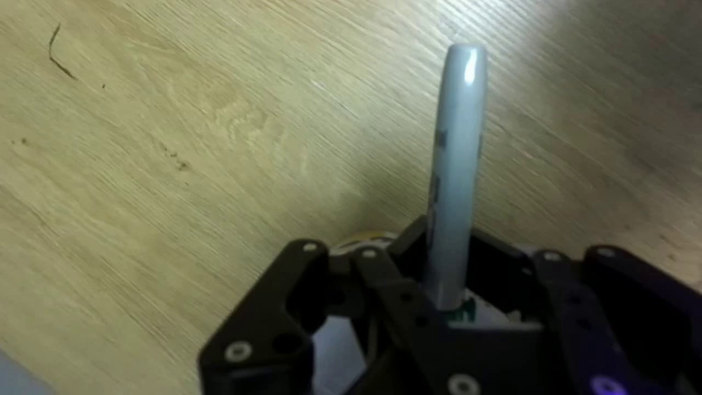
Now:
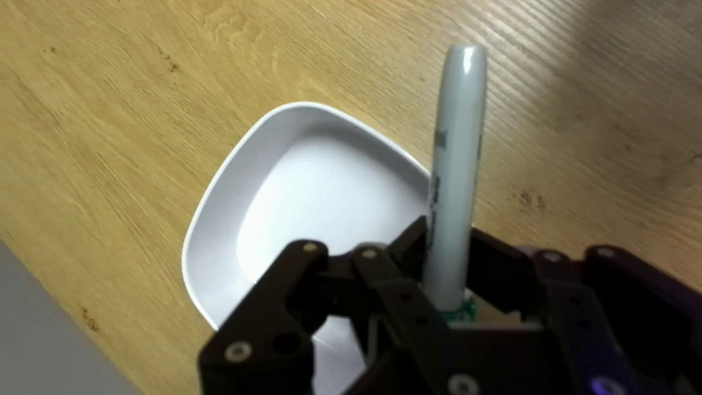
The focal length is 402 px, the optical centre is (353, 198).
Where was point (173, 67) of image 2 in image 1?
[182, 165]
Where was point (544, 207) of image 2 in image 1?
hidden
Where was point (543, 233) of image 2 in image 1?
hidden
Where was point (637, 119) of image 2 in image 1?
[684, 231]
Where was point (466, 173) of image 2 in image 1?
moved
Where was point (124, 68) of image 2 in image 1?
[120, 165]
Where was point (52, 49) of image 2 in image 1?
[24, 141]
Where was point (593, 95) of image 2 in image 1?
[643, 207]
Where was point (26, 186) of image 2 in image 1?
[15, 289]
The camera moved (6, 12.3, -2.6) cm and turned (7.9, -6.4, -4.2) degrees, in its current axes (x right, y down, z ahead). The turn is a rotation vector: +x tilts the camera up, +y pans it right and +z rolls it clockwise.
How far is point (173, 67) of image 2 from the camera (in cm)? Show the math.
In image 1: (182, 165)
Lens distortion: small
Corrected for the turn = (182, 165) rotated by (-7.9, 6.4, 4.2) degrees = (234, 210)
Parallax in y = 210 − 67 = 143 px
Pixels from centre = 210 − 198 = 12 px
Depth = (focal length × move down − pixels from centre × move ahead) / parallax = (402 × 12.3 − 12 × (-2.6)) / 143 = (4944.6 − (-31.2)) / 143 = 4975.8 / 143 = 34.8 cm
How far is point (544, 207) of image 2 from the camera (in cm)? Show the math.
In image 1: hidden, so can't triangulate
Estimated depth ≈ 27.6 cm
